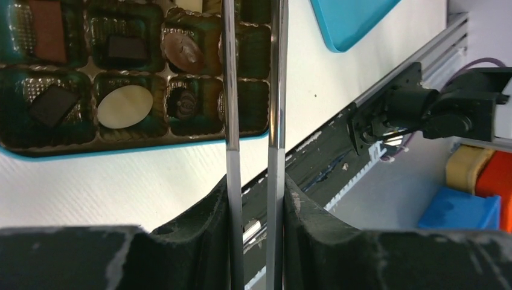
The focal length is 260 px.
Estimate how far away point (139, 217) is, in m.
0.233
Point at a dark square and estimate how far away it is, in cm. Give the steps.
Position in the image: (54, 103)
Edge pixels: (38, 121), (65, 89)
Apparent span = sqrt((65 - 38)^2 + (121 - 89)^2) = 42 px
True span: about 2.4 cm
Distance = focal length * true span / apparent span = 260 * 2.4 / 42 = 14.9 cm
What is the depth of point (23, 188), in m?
0.180
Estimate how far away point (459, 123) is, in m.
0.311
